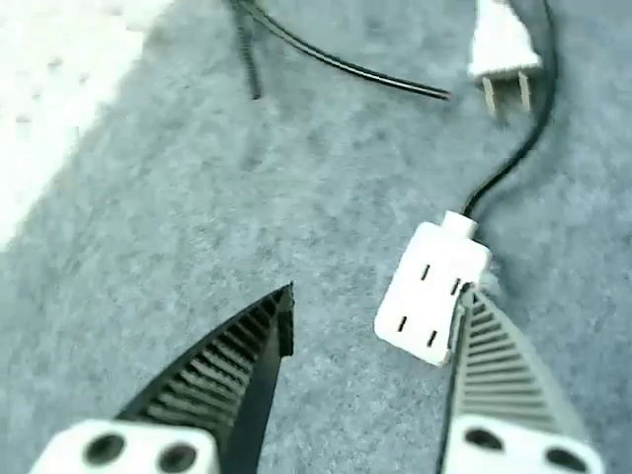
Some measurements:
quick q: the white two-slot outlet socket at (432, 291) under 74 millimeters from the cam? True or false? false
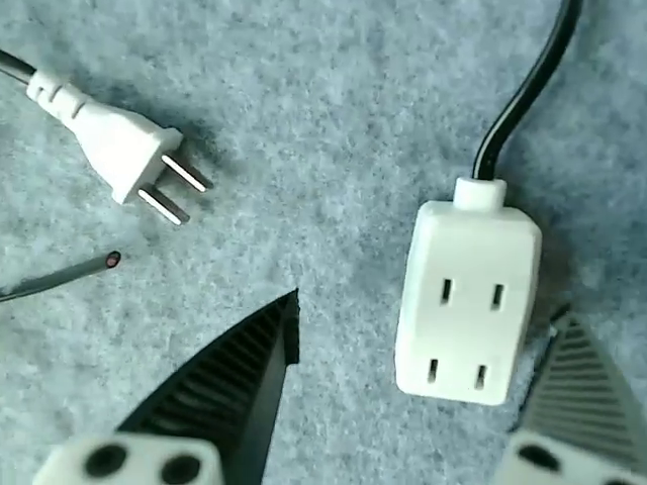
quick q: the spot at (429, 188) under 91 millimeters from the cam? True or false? false
